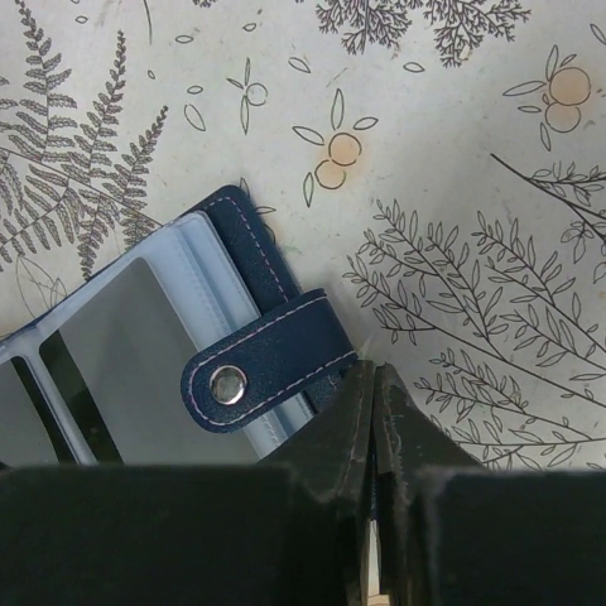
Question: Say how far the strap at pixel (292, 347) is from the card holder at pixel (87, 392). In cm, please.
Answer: 7.3 cm.

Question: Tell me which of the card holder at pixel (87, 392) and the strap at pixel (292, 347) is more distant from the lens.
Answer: The card holder.

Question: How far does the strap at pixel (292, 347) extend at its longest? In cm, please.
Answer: 4.2 cm.

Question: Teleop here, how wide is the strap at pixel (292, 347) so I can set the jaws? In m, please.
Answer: 0.020 m.

